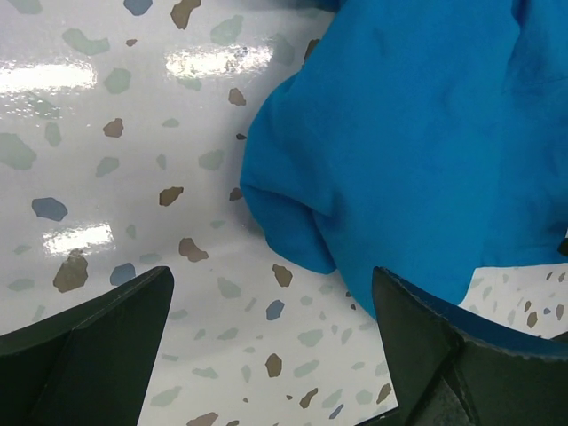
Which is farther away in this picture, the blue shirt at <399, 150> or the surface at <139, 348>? The blue shirt at <399, 150>.
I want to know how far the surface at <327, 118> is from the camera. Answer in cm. 15.7 centimetres.
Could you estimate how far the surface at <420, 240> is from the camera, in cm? 19.9 centimetres.
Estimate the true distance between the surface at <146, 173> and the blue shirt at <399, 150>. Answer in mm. 135 millimetres.
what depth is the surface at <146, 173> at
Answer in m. 0.188 metres.
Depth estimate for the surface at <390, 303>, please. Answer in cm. 12.2 centimetres.
